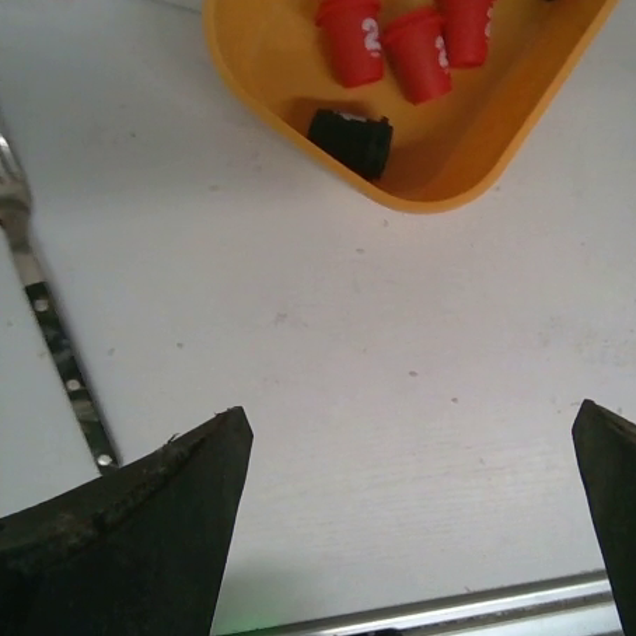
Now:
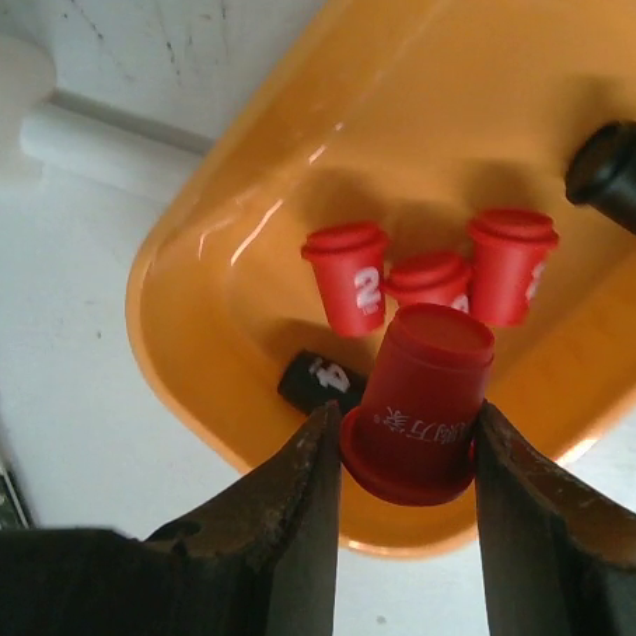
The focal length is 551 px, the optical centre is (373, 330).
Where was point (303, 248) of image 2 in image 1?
[319, 7]
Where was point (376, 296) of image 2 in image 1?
[377, 44]
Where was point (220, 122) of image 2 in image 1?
out of view
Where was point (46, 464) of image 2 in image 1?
[84, 274]
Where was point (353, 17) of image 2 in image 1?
out of view
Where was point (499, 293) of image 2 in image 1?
[465, 29]
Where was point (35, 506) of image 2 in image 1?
[72, 322]
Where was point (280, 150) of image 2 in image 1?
out of view
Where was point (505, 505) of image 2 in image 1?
on the gripper
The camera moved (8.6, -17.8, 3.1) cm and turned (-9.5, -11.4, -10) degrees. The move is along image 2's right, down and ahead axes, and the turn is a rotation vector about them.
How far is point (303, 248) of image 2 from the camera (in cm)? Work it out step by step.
In image 1: (319, 7)
Lens distortion: small
With the camera's turn undone = (319, 7) rotated by (9.5, 11.4, 10) degrees = (503, -130)
Parallax in y = -130 - 248 = -378 px
Pixels from centre = -130 - 330 = -460 px
Depth = (focal length * move down - pixels from centre * move ahead) / parallax = (551 * (-17.8) - (-460) * 3.1) / (-378) = (-9807.8 - (-1426)) / (-378) = -8381.8 / (-378) = 22.2 cm
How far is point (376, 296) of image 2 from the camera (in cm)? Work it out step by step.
In image 1: (377, 44)
Lens distortion: small
With the camera's turn undone = (377, 44) rotated by (9.5, 11.4, 10) degrees = (561, -80)
Parallax in y = -80 - 296 = -376 px
Pixels from centre = -80 - 330 = -410 px
Depth = (focal length * move down - pixels from centre * move ahead) / parallax = (551 * (-17.8) - (-410) * 3.1) / (-376) = (-9807.8 - (-1271)) / (-376) = -8536.8 / (-376) = 22.7 cm
